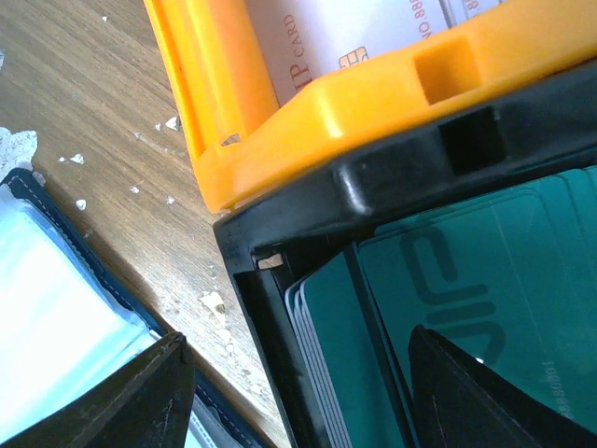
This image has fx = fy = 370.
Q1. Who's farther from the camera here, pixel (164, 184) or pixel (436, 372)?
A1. Pixel (164, 184).

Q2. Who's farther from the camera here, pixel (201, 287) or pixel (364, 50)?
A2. Pixel (201, 287).

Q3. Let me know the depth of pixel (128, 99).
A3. 13.8 cm.

